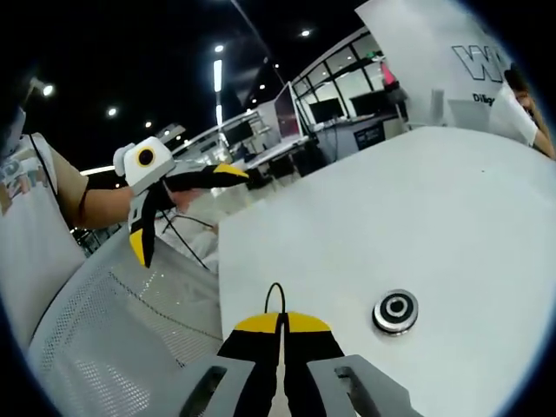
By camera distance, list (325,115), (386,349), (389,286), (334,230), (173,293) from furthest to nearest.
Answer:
(325,115), (334,230), (173,293), (389,286), (386,349)

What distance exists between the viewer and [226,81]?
278.0 centimetres

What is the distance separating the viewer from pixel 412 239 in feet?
0.650

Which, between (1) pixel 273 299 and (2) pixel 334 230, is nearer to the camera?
(1) pixel 273 299

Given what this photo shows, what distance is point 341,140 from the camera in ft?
6.290

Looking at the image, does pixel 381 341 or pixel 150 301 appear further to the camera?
pixel 150 301

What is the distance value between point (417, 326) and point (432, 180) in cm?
31.4

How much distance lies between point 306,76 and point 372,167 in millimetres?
4527

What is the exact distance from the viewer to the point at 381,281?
0.569 ft

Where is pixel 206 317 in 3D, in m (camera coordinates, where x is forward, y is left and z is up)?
(0.232, 0.111, -0.145)

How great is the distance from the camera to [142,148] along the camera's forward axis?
0.184 metres

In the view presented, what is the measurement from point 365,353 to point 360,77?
382.3cm

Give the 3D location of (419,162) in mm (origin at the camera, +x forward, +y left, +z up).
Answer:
(371, -373, 157)

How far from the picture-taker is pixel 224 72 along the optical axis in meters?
2.252

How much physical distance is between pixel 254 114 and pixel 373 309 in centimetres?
519.3

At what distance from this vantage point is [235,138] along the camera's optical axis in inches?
130.47

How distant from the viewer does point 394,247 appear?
204 millimetres

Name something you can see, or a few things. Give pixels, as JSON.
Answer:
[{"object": "white chair", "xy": [104, 294]}]
